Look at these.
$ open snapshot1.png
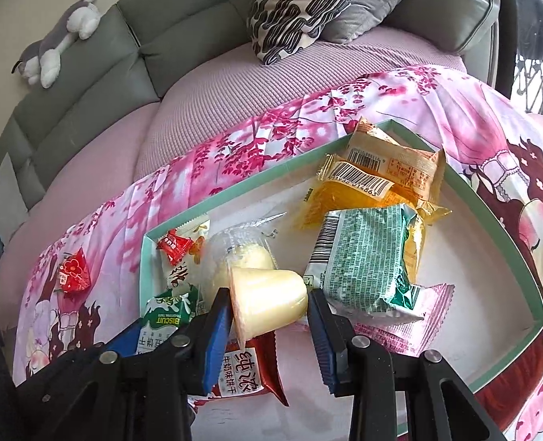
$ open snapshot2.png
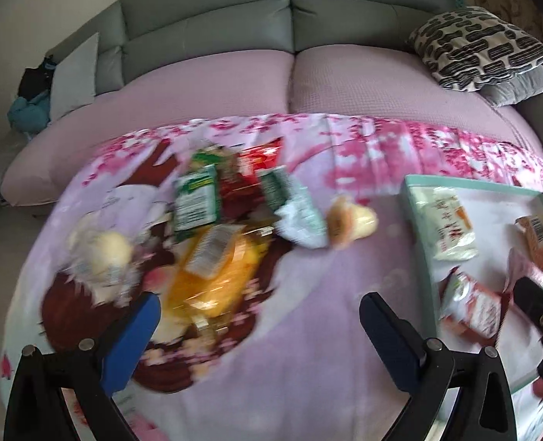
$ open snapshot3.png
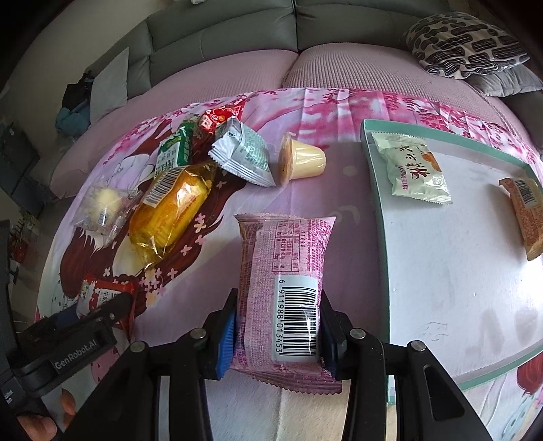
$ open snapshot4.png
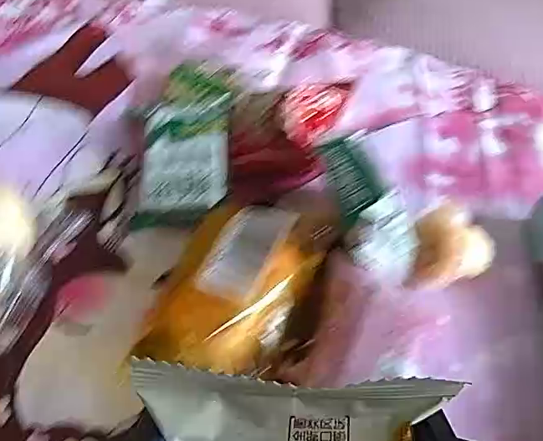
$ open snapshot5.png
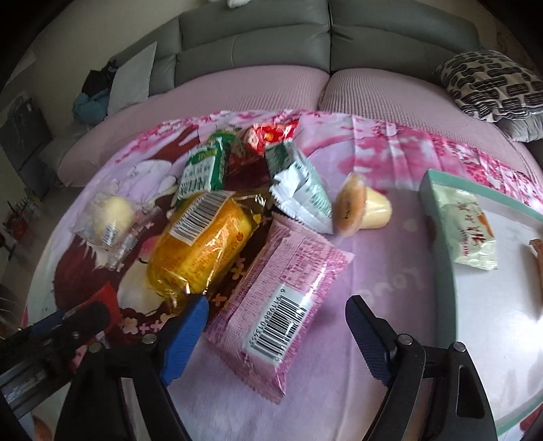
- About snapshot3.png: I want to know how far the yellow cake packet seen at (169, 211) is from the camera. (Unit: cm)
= 15
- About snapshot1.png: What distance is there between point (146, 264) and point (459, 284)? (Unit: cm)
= 28
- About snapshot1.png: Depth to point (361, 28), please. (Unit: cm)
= 39
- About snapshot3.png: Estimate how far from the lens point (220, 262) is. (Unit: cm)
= 16
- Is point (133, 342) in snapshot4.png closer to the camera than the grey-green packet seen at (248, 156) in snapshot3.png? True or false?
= False
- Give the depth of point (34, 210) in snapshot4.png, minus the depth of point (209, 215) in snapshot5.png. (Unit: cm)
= 12
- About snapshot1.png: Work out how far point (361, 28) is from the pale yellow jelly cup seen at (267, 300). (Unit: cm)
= 57
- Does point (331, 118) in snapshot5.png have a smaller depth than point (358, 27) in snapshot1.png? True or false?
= True
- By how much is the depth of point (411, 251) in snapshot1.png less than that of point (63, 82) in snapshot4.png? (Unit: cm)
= 18
